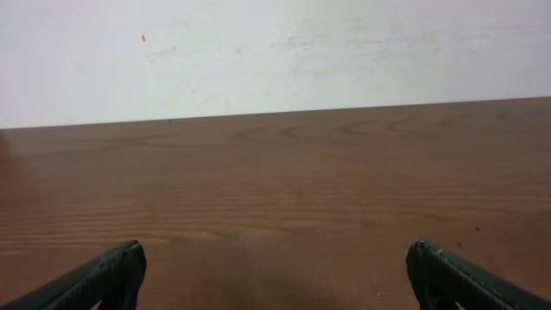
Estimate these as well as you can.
Point to the pale wall, then give the depth in centimeters.
(275, 52), 54.2 cm
Which one is less deep in the scene, the point at (71, 294) or the point at (79, 131)? Reply in plain English.
The point at (71, 294), I think.
camera to the point at (399, 259) distance pls
(Unit: centimeters) Reply in plain English.
It's roughly 28.4 cm from the lens.
